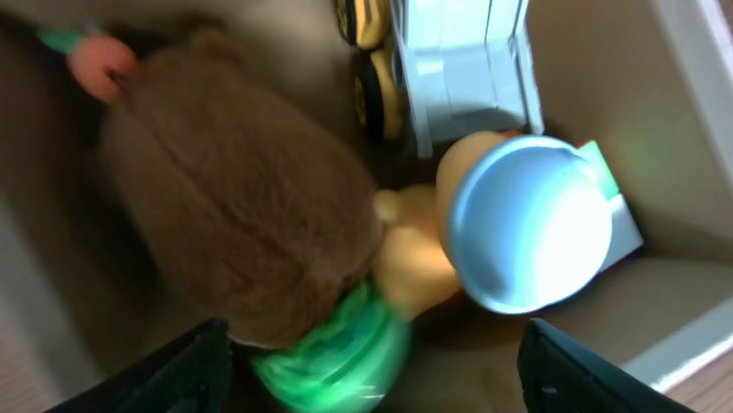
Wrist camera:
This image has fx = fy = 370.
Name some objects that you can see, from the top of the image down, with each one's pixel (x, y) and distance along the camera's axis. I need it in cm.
red ball: [99, 63], 12.5 cm
toy truck: [430, 72], 12.7 cm
brown plush toy: [246, 205], 10.6 cm
light blue cup: [529, 225], 10.2 cm
orange toy figure: [411, 270], 13.5 cm
green plastic toy: [348, 363], 12.6 cm

